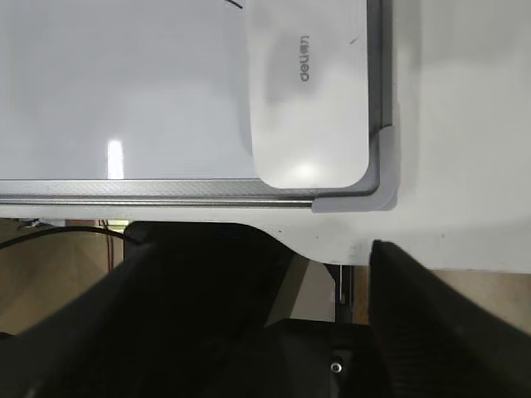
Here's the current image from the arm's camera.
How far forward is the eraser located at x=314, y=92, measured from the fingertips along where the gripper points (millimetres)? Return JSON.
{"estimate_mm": 108}
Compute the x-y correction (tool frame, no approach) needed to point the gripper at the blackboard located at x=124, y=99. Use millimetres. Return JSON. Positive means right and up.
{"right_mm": -87, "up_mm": 13}
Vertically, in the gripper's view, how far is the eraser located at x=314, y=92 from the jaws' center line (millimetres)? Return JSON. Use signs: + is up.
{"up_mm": 30}
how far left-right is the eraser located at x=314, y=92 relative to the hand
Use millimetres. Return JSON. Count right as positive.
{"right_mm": 28}
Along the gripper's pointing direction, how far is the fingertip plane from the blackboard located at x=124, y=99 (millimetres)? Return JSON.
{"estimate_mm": 167}
